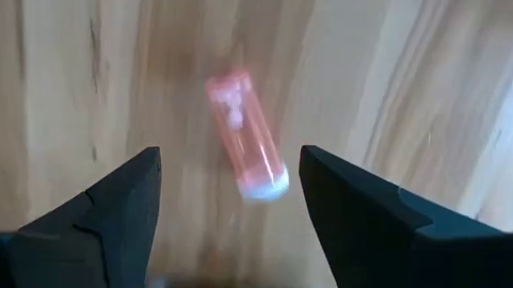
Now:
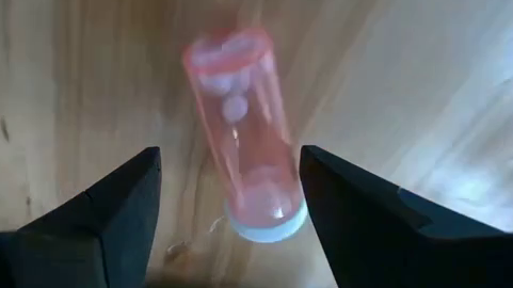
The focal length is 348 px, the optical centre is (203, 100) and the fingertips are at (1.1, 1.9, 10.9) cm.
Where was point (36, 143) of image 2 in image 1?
[113, 160]
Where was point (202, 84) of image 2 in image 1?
[214, 102]
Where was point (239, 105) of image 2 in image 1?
[237, 116]
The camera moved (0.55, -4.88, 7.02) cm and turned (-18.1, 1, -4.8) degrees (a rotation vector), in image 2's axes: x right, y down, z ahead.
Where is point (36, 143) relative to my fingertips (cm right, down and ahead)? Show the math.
In image 1: (113, 160)
Lens distortion: small
With the camera's turn undone = (113, 160) rotated by (18.1, -1, 4.8) degrees = (106, 41)
Parallax in y = 41 - 143 = -102 px
Pixels from centre = 41 - 100 = -59 px
Depth = (focal length · move down - pixels from centre · move ahead) / parallax = (348 · (-4.88) - (-59) · 7.02) / (-102) = (-1698.24 - (-414.18)) / (-102) = -1284.06 / (-102) = 12.6 cm
Right of the camera = (x - centre x) · depth / focal length = (36 - 203) · 12.6 / 348 = -6.0 cm
Down from the camera = (y - centre y) · depth / focal length = (143 - 100) · 12.6 / 348 = 1.6 cm
Offset = (right, down, depth) - fingertips = (-6.0, 1.6, 12.6) - (1.1, 1.9, 10.9) = (-7.1, -0.3, 1.7) cm
Between the fingers? no
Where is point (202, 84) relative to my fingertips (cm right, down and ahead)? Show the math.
In image 1: (214, 102)
Lens distortion: small
With the camera's turn undone = (214, 102) rotated by (18.1, -1, 4.8) degrees = (213, -11)
Parallax in y = -11 - 84 = -95 px
Pixels from centre = -11 - 100 = -111 px
Depth = (focal length · move down - pixels from centre · move ahead) / parallax = (348 · (-4.88) - (-111) · 7.02) / (-95) = (-1698.24 - (-779.22)) / (-95) = -919.02 / (-95) = 9.7 cm
Right of the camera = (x - centre x) · depth / focal length = (202 - 203) · 9.7 / 348 = 0.0 cm
Down from the camera = (y - centre y) · depth / focal length = (84 - 100) · 9.7 / 348 = -0.4 cm
Offset = (right, down, depth) - fingertips = (0.0, -0.4, 9.7) - (1.1, 1.9, 10.9) = (-1.1, -2.3, -1.2) cm
Between the fingers? no
